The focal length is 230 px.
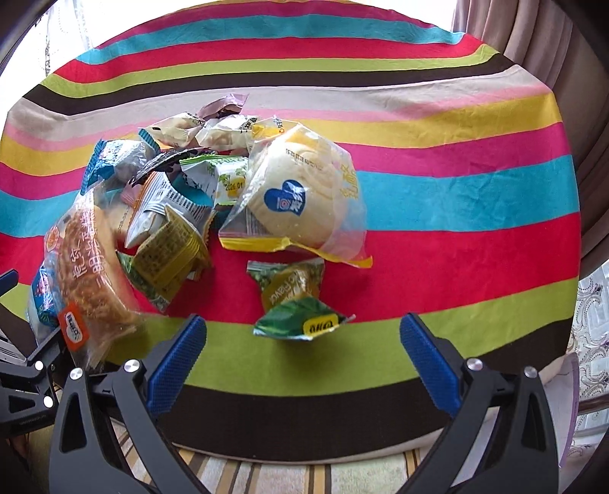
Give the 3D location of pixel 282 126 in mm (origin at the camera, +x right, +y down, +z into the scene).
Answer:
(-13, -80, 135)

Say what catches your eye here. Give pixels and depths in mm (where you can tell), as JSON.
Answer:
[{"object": "small green packet", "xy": [293, 300], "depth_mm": 114}, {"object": "curtain", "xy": [571, 76]}, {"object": "yellow-edged bag", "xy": [300, 198], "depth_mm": 115}, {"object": "cloth", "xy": [475, 227], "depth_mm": 183}, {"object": "striped rug", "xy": [266, 474]}]

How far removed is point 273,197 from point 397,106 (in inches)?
9.90

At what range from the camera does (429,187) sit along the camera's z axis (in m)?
0.203

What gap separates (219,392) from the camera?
11.6 cm

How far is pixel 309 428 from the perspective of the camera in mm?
109

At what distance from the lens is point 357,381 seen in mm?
125

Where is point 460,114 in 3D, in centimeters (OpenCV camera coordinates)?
(19.1, -16.7, 20.2)

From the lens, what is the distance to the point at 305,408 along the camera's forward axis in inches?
4.55

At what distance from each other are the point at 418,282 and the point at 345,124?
0.637ft

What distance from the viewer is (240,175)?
0.503 ft

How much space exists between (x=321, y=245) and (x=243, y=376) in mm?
91

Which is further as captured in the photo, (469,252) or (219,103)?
(219,103)

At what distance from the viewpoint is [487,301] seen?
0.150 m

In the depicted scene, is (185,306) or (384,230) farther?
(384,230)

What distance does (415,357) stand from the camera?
0.089 metres

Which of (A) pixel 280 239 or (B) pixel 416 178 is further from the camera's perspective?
(B) pixel 416 178
